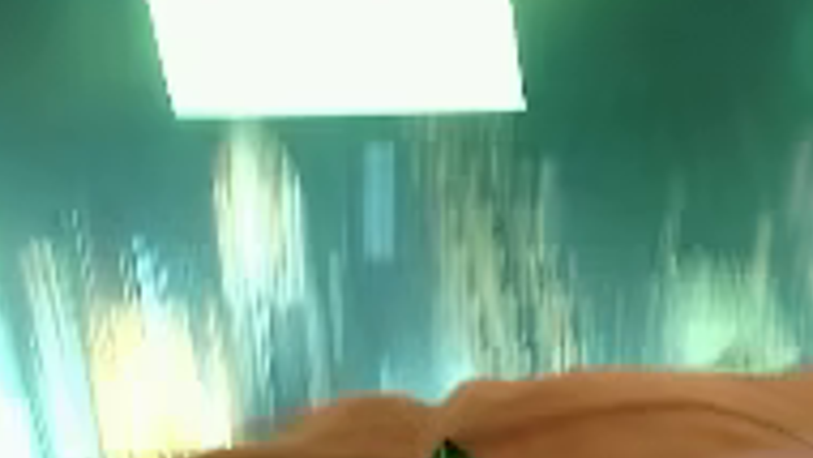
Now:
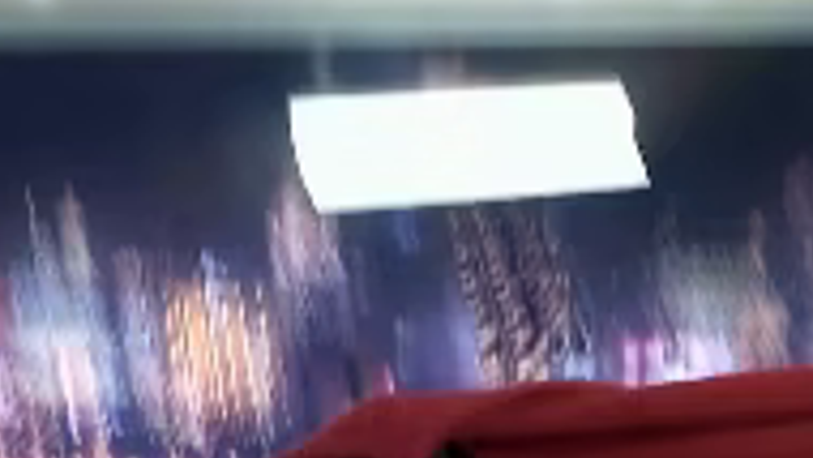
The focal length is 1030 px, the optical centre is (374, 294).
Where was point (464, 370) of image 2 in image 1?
out of view
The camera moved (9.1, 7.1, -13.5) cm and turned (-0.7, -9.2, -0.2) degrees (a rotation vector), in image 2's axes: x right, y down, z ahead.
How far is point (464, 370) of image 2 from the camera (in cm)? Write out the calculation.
In image 1: out of view, so can't triangulate
Estimated depth ≈ 79.2 cm
